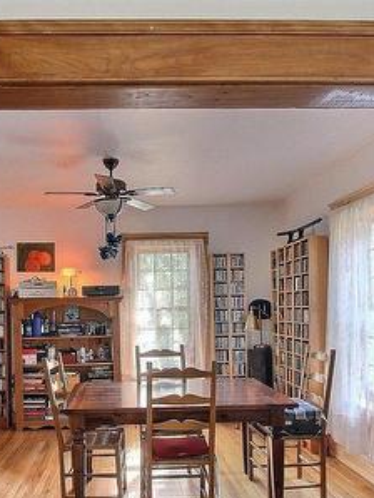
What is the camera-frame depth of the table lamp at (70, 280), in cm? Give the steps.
Opposite edges: (69, 267), (69, 296)
Real span across the line of sight ≈ 34.0 cm
Span in pixels = 296 - 267 = 29 px
Focal length ≈ 480 px
Distance = focal length × real span / span in pixels = 480 × 34.0 / 29 = 562.8 cm
